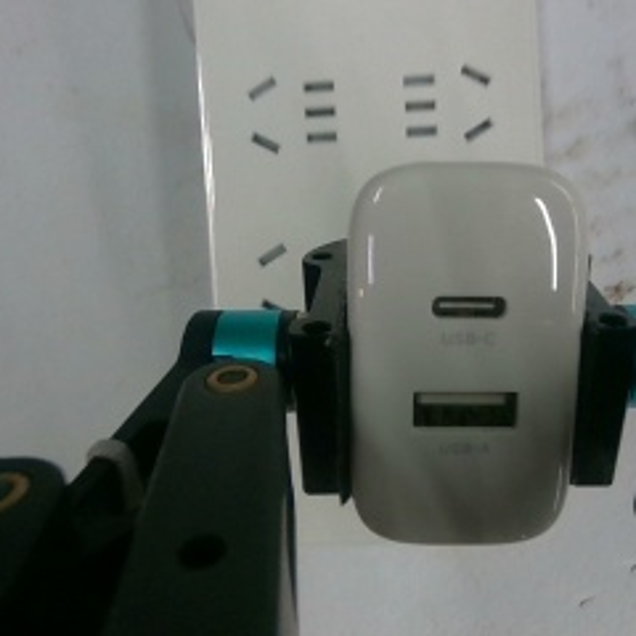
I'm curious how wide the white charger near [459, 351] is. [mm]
34 millimeters
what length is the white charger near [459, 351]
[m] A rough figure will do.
0.06 meters
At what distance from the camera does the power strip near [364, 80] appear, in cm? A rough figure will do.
14 centimeters
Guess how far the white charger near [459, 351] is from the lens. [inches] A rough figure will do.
3 inches
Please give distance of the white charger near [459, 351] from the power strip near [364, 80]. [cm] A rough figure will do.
9 centimeters
